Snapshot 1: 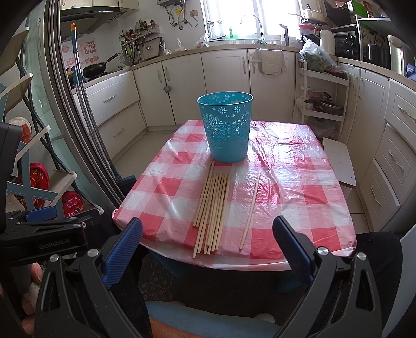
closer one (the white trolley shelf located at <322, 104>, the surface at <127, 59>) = white trolley shelf located at <322, 104>
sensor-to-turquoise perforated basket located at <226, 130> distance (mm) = 338
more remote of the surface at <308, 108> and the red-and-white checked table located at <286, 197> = surface at <308, 108>
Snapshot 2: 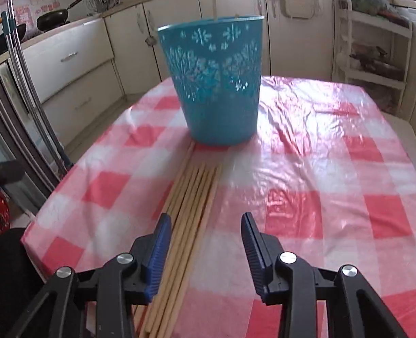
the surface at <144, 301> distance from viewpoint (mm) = 66
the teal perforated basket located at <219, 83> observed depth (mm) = 209
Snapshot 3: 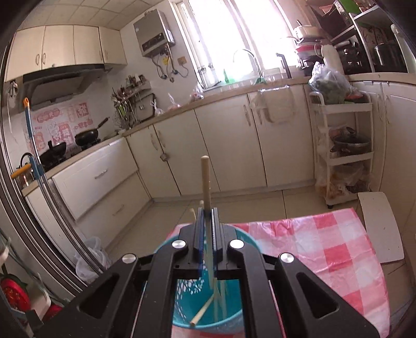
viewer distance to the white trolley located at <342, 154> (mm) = 629
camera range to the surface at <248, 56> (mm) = 1199
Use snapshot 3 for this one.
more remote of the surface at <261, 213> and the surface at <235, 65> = surface at <235, 65>
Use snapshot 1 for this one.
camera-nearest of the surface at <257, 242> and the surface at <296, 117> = surface at <257, 242>
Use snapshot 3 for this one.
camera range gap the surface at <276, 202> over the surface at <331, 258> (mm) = 835
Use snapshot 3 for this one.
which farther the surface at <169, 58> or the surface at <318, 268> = surface at <169, 58>
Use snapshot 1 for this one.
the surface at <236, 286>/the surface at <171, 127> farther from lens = surface at <171, 127>
